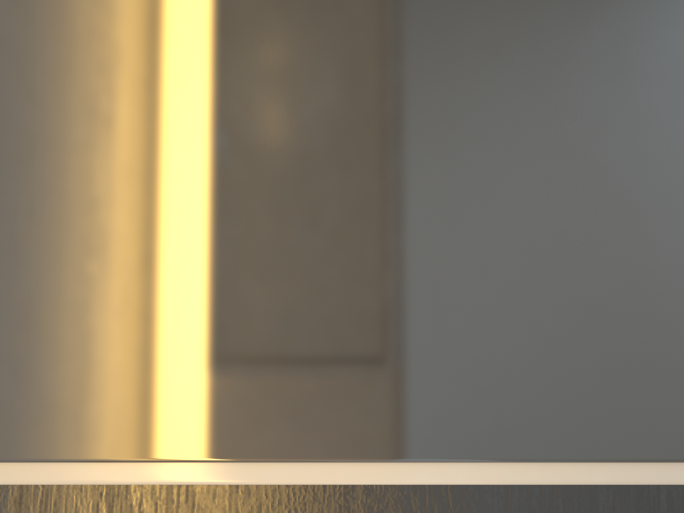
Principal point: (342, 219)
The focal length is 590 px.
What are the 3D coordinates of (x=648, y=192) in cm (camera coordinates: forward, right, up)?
(25, 13, 1)

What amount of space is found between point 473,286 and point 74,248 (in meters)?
0.17

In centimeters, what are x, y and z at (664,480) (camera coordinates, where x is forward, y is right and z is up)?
(24, 13, -11)

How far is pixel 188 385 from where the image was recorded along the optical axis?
0.24 m

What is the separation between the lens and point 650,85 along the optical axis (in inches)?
9.9

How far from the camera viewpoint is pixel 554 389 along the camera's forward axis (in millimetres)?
242

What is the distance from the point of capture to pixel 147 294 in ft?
0.80

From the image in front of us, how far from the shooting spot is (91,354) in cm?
24

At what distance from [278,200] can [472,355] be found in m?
0.10

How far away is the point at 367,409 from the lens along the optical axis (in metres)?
0.24

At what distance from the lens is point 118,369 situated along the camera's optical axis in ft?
0.79

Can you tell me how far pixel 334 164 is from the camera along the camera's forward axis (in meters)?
0.25

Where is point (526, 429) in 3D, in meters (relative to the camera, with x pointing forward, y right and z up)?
(0.24, 0.08, -0.09)

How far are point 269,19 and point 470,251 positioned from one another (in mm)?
130

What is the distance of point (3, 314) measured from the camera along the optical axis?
24cm

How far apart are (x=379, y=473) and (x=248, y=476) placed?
0.18 ft

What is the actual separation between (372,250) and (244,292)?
6 cm

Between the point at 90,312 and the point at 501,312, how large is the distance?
0.17 m
